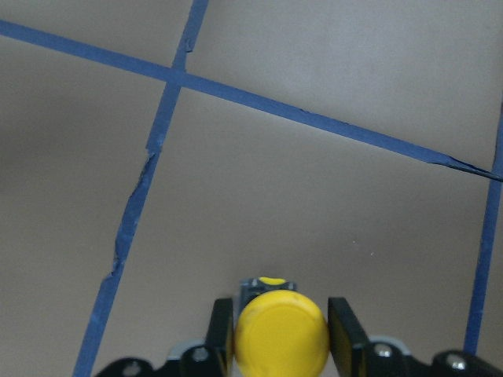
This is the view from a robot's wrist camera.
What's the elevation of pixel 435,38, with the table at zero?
~0.000 meters

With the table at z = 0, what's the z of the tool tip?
~0.068 meters

